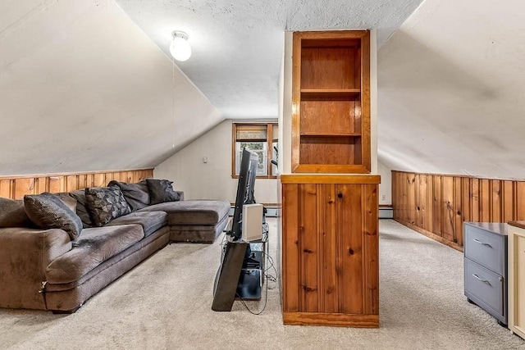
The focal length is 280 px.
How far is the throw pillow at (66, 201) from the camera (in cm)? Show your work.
Edges: (54, 193), (76, 212)
Physical span ≈ 29.9 cm
Apparent span = √((76 - 54)² + (212 - 193)²) = 29 px
Distance = focal length × physical span / apparent span = 280 × 29.9 / 29 = 288.7 cm
